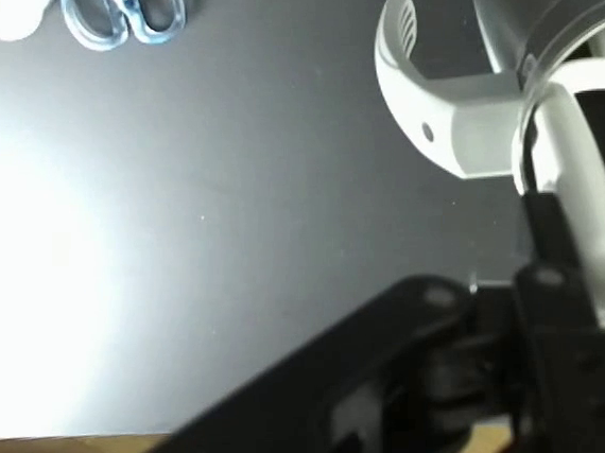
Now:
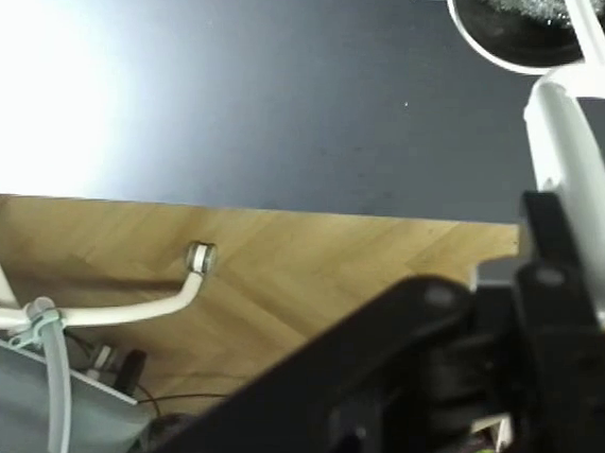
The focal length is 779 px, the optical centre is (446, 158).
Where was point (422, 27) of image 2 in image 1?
[467, 201]
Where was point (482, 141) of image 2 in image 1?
hidden
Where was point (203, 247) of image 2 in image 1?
hidden
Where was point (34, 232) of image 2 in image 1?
hidden
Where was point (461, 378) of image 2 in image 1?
on the gripper
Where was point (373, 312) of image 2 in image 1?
on the gripper
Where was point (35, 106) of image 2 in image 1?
out of view
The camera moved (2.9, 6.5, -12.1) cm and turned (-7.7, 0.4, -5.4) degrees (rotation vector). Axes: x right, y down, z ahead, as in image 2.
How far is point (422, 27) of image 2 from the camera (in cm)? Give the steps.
In image 1: (467, 201)
Lens distortion: small
Corrected for the turn = (467, 201) rotated by (7.7, -0.4, 5.4) degrees = (462, 98)
Disparity in y = 98 - 27 = 71 px
Pixels from centre = 98 - 158 = -60 px
Depth = (focal length * move down - pixels from centre * move ahead) / disparity = (779 * 6.5 - (-60) * (-12.1)) / 71 = (5063.5 - 726) / 71 = 4337.5 / 71 = 61.1 cm
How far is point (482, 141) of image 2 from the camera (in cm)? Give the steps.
In image 1: hidden, so can't triangulate
Depth by eye ~ 68.1 cm
